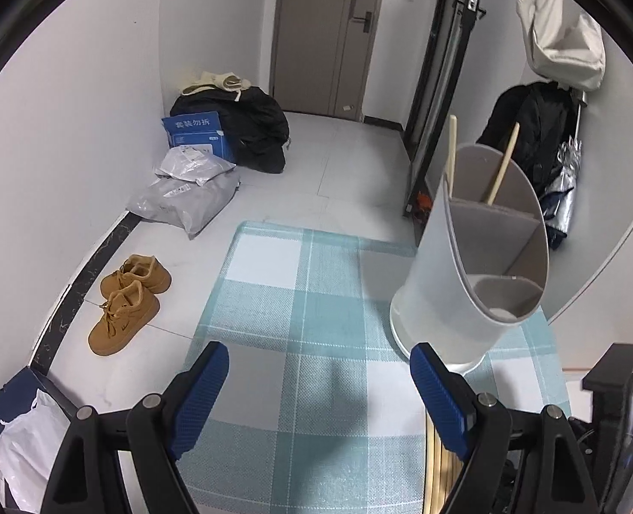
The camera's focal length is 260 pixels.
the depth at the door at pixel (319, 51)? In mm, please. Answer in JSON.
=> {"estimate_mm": 1764}
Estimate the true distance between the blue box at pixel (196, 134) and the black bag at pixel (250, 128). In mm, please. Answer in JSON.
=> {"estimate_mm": 244}
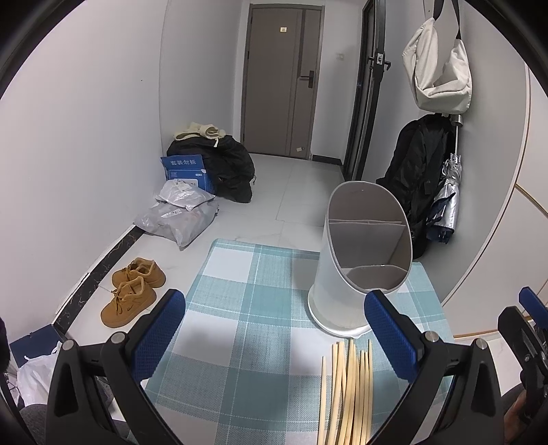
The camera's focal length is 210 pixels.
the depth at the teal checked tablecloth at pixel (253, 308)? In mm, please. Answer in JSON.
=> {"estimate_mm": 287}
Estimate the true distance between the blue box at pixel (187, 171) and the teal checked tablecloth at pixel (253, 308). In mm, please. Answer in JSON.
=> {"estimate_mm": 1120}
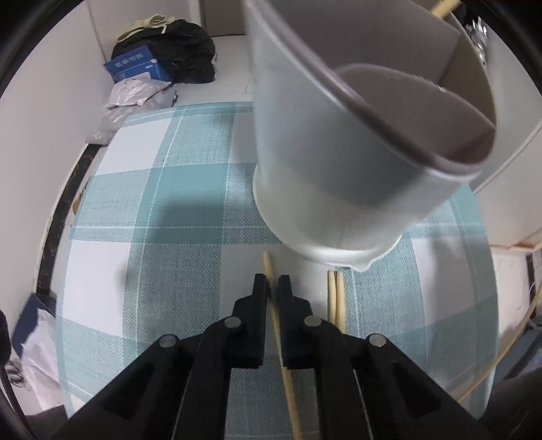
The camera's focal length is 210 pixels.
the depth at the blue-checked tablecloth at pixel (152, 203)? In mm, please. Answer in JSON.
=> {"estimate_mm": 146}
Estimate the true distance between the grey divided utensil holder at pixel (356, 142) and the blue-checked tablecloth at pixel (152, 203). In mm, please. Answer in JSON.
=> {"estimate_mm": 152}
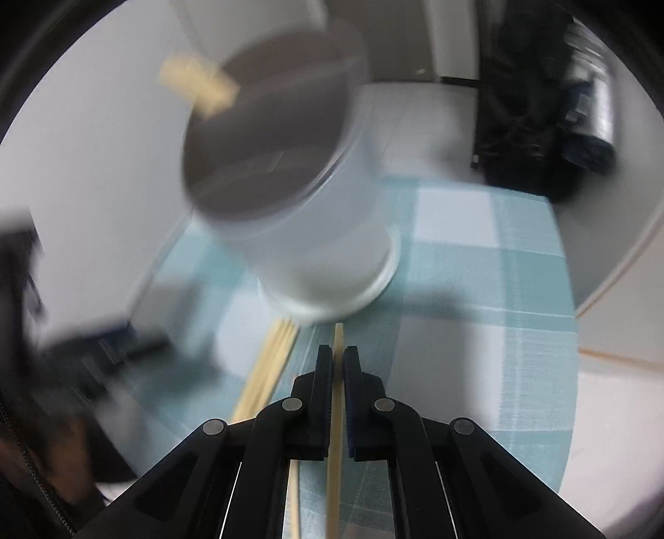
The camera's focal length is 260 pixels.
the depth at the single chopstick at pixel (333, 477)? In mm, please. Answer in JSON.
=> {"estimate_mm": 104}
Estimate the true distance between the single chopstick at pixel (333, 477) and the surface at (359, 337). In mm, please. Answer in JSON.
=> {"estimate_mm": 102}
